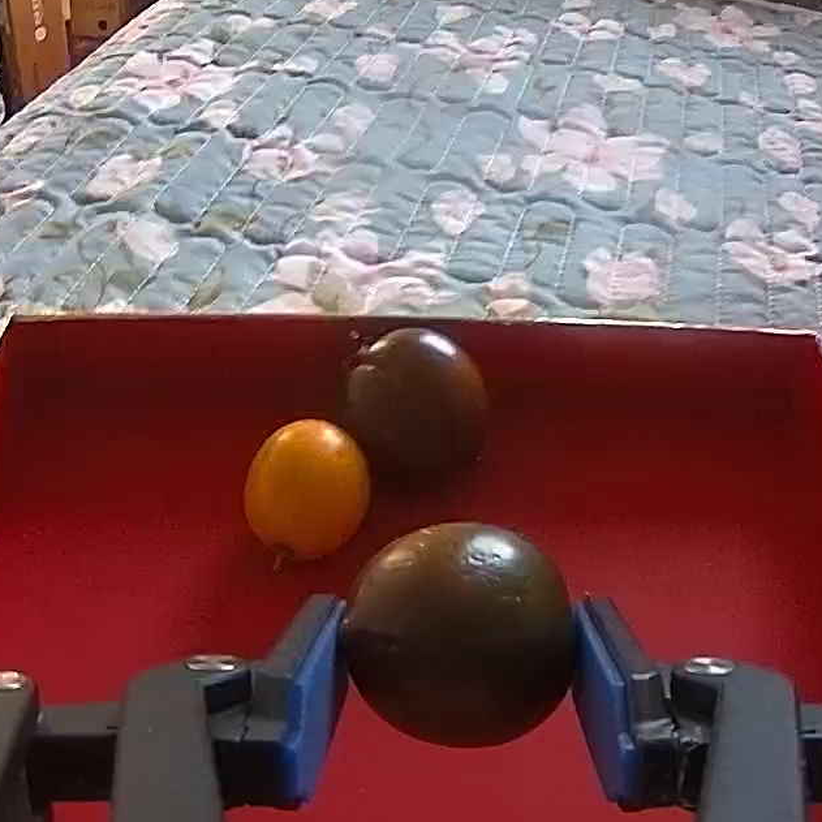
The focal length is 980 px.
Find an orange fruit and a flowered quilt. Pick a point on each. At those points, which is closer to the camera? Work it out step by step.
Orange fruit: pixel (305, 483), depth ~ 22.8 cm
Flowered quilt: pixel (356, 119), depth ~ 41.5 cm
Depths: 22.8 < 41.5
Answer: orange fruit
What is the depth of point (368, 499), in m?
0.239
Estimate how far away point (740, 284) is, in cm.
34.7
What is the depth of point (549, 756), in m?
0.201
